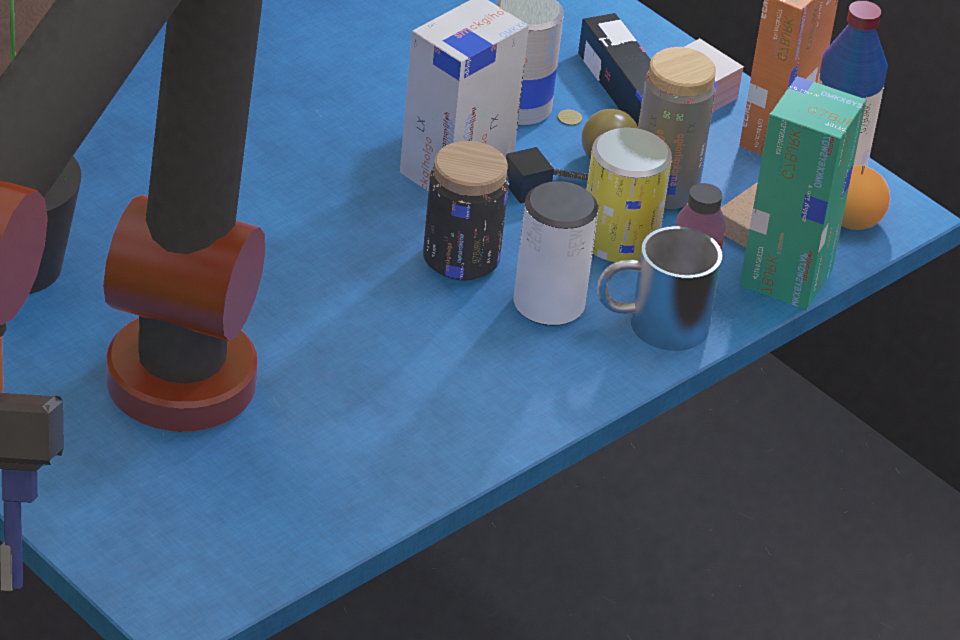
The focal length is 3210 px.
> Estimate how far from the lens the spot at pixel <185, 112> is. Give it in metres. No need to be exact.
2.6 m
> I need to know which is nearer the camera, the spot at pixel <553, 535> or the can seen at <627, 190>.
the can seen at <627, 190>
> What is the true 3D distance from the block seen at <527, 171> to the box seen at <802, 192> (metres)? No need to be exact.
0.3 m
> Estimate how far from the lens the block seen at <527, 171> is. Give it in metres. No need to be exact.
3.0 m
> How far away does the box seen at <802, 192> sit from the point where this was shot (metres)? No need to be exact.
2.9 m
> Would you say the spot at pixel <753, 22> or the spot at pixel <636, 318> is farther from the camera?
the spot at pixel <753, 22>
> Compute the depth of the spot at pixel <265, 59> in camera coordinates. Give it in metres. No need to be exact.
3.2 m
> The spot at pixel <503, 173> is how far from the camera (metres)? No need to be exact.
2.9 m
